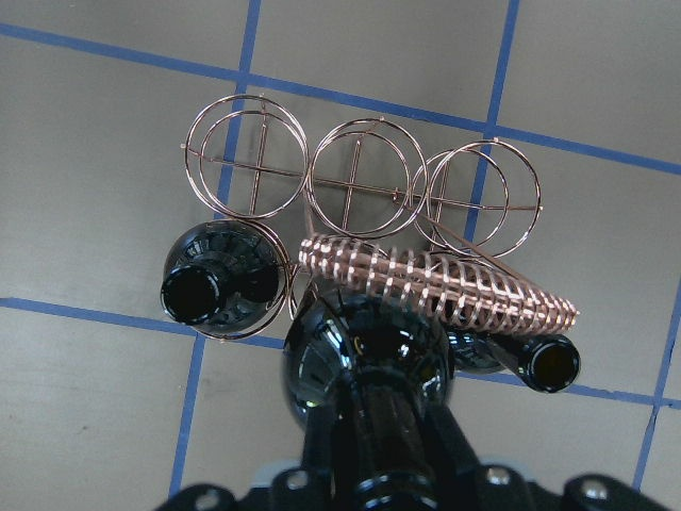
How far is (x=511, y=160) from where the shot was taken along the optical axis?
19.08 inches

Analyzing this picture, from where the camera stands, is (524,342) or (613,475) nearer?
(524,342)

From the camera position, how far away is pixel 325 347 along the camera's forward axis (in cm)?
18.5

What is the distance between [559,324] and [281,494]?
0.103m

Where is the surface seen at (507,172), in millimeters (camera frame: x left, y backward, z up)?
(-161, -486, 81)

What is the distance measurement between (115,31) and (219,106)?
110 millimetres

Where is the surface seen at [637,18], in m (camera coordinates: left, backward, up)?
(-0.289, -0.481, 0.232)

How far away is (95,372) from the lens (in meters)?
0.468

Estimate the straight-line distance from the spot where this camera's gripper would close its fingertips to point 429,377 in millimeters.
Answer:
29

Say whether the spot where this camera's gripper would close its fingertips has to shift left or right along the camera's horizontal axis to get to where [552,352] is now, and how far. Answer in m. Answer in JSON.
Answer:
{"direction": "right", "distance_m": 0.086}

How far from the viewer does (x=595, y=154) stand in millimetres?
491

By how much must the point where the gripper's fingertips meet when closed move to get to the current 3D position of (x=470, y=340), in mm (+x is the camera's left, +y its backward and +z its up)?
(-67, -145, 6)

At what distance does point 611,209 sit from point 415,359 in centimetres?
41.2

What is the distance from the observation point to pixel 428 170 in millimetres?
474

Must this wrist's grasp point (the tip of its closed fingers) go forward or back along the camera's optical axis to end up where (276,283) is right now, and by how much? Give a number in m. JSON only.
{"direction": "forward", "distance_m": 0.151}

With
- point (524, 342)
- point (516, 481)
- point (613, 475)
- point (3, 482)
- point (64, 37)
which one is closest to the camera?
point (516, 481)

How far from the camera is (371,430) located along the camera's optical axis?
0.427 feet

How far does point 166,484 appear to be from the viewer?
1.593ft

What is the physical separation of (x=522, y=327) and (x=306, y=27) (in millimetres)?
386

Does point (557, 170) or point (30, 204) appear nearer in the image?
point (30, 204)

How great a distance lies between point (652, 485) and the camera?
0.535m

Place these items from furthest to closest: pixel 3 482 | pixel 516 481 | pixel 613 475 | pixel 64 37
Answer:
pixel 613 475 → pixel 3 482 → pixel 64 37 → pixel 516 481

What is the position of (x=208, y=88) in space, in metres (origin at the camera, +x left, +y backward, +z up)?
(0.123, -0.450, 0.152)

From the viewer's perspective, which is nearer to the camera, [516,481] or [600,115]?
[516,481]

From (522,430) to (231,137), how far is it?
0.415 m

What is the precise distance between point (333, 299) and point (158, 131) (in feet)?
1.073

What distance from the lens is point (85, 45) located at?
1.433ft
